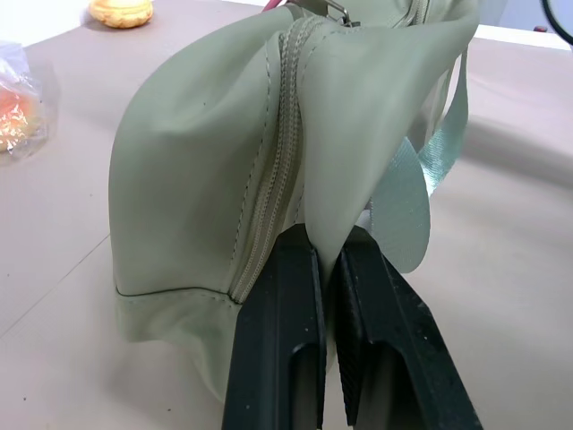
[request] Would you say pixel (x=370, y=251) is behind pixel (x=119, y=177), depth-wise, from the camera's view? (yes/no)
[reply] no
[request] Tell me the distance between the camera and pixel (x=42, y=313).
[reply] 21.5 cm
[request] Report the depth value at pixel (x=137, y=313).
[reply] 12.7 cm
[request] Farther one, pixel (x=195, y=190) or pixel (x=132, y=39)?
[reply] pixel (x=132, y=39)
[request] Determine whether pixel (x=250, y=94) is positioned at a distance of less than 4 cm from the camera. (yes/no)
[reply] no
